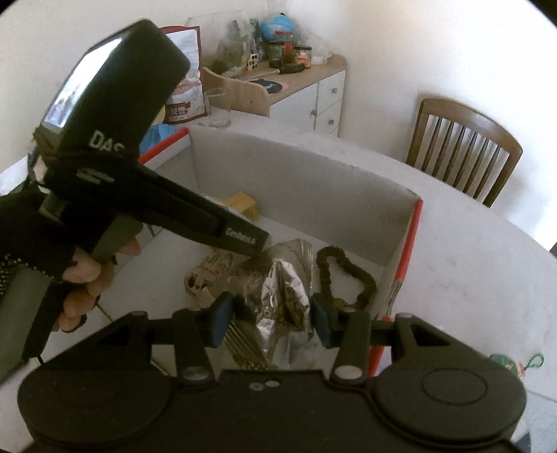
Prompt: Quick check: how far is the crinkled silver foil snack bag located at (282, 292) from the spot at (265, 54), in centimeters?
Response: Roughly 95.8 cm.

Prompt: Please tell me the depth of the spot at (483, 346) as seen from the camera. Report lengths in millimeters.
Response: Roughly 205 mm.

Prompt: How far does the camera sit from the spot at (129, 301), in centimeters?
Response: Roughly 25.1 cm.

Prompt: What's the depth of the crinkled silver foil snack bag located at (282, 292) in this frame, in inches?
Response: Roughly 5.0 in.

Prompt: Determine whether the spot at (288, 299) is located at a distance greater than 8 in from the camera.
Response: No.

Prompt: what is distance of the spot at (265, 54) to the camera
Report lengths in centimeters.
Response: Roughly 77.9 cm.

